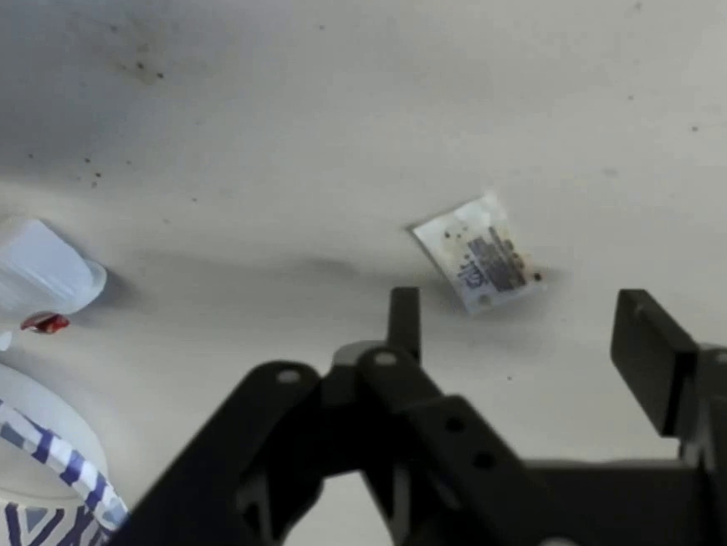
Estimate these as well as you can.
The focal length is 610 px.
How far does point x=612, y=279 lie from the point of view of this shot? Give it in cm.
18.3 cm.
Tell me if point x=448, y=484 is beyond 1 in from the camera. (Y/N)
Y.
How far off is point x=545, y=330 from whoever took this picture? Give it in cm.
20.0 cm.
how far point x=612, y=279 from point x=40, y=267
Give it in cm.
17.7 cm.
